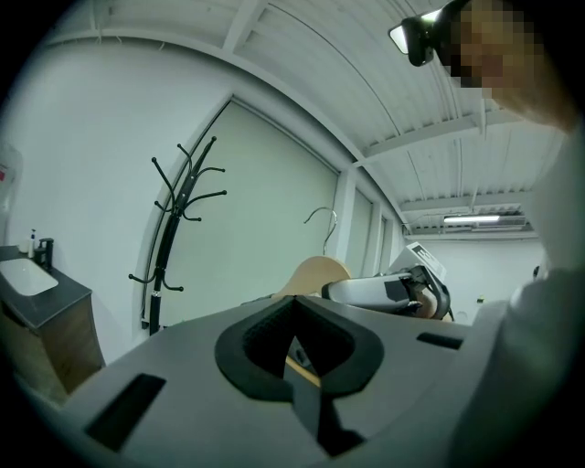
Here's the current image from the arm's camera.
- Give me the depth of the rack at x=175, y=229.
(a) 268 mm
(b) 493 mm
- (b)
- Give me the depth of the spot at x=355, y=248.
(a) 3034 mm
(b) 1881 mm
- (b)
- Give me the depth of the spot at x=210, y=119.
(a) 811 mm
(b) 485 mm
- (a)
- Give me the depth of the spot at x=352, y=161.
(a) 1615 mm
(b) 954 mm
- (a)
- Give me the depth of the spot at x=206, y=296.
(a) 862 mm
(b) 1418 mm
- (a)
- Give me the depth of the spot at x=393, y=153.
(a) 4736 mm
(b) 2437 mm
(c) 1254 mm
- (c)
